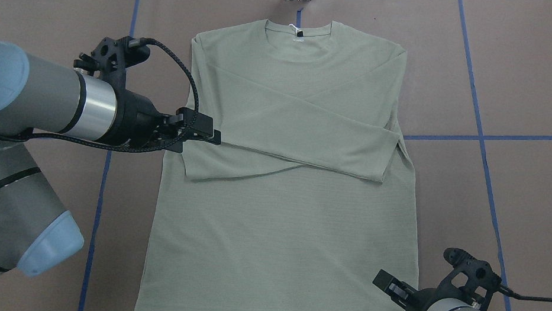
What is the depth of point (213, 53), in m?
0.97
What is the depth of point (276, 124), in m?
0.90
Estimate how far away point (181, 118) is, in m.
0.55
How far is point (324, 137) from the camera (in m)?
0.89
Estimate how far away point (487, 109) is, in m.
0.93
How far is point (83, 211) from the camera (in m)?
0.83
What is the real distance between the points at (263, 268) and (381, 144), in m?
0.36
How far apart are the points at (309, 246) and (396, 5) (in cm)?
64.9
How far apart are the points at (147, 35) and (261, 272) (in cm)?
62.8
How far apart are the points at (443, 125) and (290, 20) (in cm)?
45.1
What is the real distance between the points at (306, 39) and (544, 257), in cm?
69.9
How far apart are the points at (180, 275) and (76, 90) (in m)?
0.44
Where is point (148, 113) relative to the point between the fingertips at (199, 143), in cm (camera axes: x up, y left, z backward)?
2.4, 3.1, 13.3
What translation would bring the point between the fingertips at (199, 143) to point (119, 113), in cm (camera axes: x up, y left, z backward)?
1.8, 5.3, 16.6
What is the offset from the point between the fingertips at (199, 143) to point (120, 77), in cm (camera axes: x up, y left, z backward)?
6.4, 5.5, 15.8
